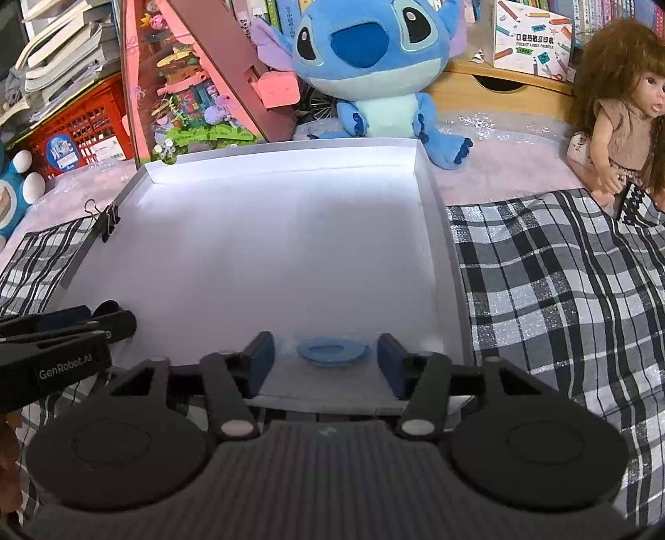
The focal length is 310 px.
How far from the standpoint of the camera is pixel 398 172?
0.27 meters

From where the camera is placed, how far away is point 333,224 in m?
0.24

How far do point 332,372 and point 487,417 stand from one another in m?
0.12

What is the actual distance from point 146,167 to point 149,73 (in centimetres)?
11.2

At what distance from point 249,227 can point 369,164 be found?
125mm

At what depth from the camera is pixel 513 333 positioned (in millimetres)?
164

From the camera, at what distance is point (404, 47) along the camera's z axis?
201 mm

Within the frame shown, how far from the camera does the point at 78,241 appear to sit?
0.28 meters

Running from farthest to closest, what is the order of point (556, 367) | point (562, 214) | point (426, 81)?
point (426, 81)
point (562, 214)
point (556, 367)

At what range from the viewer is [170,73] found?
9.51 inches

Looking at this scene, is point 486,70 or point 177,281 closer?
point 177,281

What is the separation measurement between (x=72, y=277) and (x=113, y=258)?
0.05 metres

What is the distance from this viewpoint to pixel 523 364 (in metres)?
0.15

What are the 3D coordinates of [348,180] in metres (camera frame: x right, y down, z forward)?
(0.018, -0.076, 0.272)

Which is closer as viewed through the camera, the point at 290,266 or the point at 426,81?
the point at 290,266

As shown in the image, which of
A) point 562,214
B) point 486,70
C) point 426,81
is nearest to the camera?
point 562,214

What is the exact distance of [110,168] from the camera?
0.38 m

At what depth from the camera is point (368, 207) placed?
9.77 inches

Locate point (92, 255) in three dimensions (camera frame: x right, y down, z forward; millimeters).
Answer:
(-226, -9, 233)

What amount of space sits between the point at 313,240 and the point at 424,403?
6.97 inches

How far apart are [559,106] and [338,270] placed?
0.38 meters

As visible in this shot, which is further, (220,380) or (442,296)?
(442,296)

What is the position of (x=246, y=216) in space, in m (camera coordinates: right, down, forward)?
(-0.071, -0.042, 0.256)
